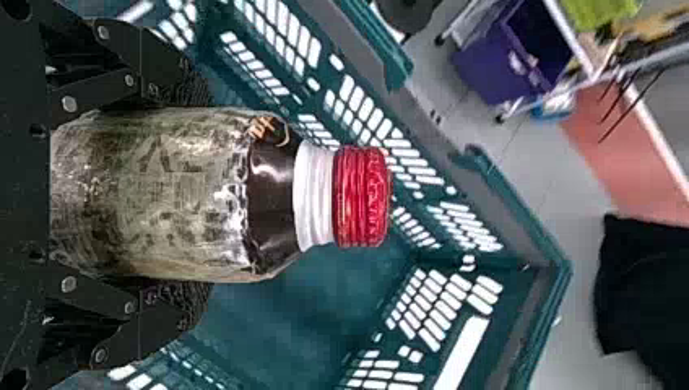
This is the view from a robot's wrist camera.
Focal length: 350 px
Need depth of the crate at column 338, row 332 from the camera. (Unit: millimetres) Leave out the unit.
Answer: 497
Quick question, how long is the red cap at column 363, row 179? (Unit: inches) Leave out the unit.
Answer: 1.5
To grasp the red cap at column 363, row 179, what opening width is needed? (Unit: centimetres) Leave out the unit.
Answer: 2.3
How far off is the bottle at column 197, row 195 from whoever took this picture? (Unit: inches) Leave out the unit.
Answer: 4.7
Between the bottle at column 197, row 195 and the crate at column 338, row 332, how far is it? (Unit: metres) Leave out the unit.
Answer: 0.428
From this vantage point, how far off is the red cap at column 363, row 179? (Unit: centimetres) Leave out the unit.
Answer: 13.3
